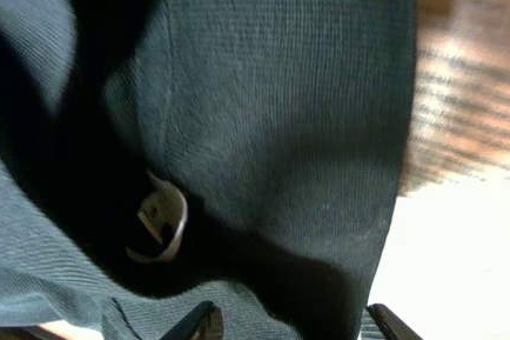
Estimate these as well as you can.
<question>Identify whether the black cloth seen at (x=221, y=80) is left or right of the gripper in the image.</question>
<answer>left</answer>
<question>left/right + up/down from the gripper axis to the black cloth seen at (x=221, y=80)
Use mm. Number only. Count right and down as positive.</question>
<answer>(-17, -55)</answer>
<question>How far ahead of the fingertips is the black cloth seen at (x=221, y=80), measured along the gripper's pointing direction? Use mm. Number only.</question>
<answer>26</answer>
